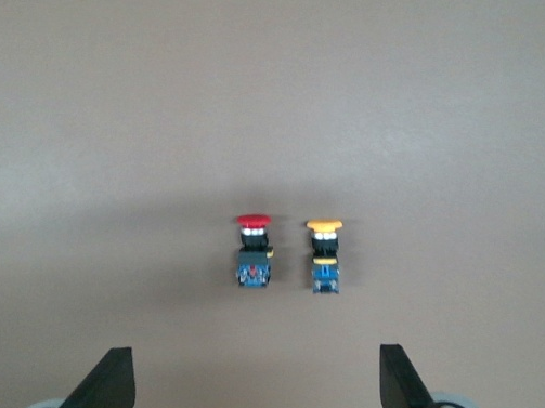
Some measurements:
Compute the depth of the red button at (254, 221) in camera coordinates. Measure in m. Return JSON.
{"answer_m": 0.460}
Tell me the distance from the viewpoint to the spot at pixel (331, 376). Measure in m. Return JSON.
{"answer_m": 0.491}
Report the depth value at the spot at pixel (493, 363). Measure in m. Return JSON.
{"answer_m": 0.471}
Depth reading at the spot at pixel (99, 175) in m? Return JSON.
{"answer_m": 0.500}
Say the depth of the spot at pixel (128, 145). Measure in m. Return JSON.
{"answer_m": 0.494}
